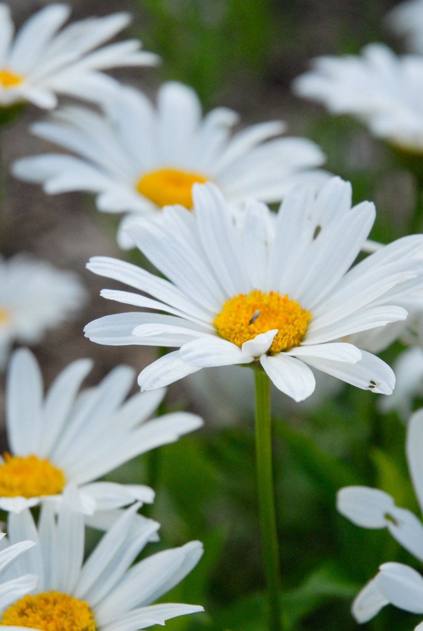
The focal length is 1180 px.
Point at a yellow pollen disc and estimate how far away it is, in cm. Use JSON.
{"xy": [262, 320], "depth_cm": 25.2}
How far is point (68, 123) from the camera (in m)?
0.359
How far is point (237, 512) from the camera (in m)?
0.384
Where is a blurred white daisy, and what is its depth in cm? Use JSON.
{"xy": [167, 154], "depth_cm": 37.2}
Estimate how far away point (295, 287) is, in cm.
26.8
